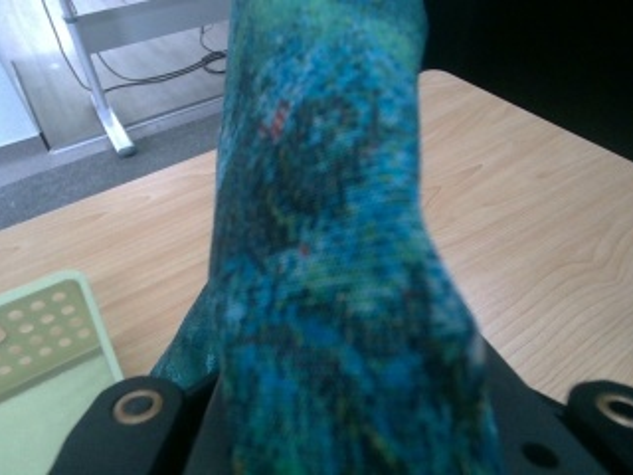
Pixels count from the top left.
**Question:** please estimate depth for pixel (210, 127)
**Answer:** Approximately 69.1 in.

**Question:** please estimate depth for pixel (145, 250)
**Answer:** Approximately 16.8 in.

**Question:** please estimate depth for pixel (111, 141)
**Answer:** Approximately 65.1 in.

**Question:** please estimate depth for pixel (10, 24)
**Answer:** Approximately 100.0 in.

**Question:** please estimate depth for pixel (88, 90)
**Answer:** Approximately 77.0 in.

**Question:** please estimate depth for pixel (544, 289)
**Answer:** Approximately 15.8 in.

